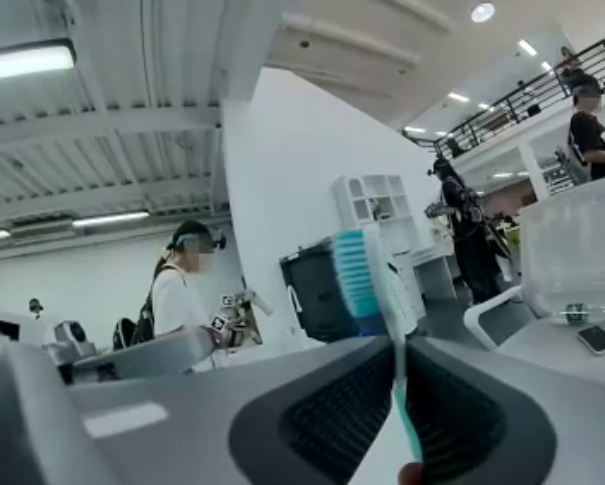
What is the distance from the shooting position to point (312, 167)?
3.049 meters

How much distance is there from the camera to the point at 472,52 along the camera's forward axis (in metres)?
3.897

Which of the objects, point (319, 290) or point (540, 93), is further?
point (540, 93)

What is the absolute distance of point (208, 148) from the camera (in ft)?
10.323

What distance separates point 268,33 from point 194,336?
1784mm

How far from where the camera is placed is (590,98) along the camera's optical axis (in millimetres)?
790

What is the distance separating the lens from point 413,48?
5.044 meters

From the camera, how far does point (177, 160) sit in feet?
10.793

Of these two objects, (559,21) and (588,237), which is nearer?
(588,237)

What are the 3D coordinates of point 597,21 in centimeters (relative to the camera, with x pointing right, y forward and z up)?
(466.3, 144.3, 387.2)

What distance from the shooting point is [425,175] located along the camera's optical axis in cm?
375.9

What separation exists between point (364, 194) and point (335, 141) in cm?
83.5

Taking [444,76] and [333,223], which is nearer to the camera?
[333,223]

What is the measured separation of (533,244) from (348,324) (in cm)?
111.9

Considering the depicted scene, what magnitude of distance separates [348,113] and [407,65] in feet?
13.465

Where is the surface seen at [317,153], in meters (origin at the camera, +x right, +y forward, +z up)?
(0.151, 3.120, 1.089)

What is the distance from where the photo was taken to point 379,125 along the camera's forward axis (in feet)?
11.971
